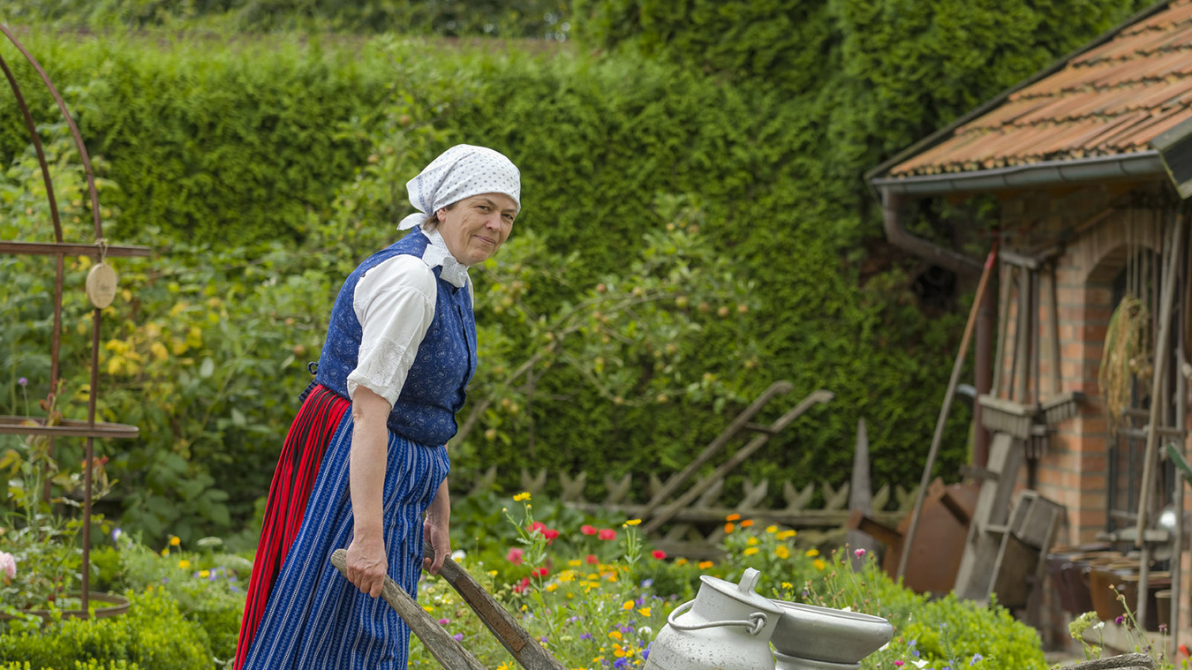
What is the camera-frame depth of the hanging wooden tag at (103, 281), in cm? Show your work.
Opposite edges: (104, 261), (97, 308)
Physical size parallel to the image plane ≈ 17.7 cm
Size in pixels = √((104 − 97)² + (308 − 261)²) = 48 px
Focal length ≈ 3010 px
Distance = focal length × physical size / size in pixels = 3010 × 17.7 / 48 = 1109.9 cm
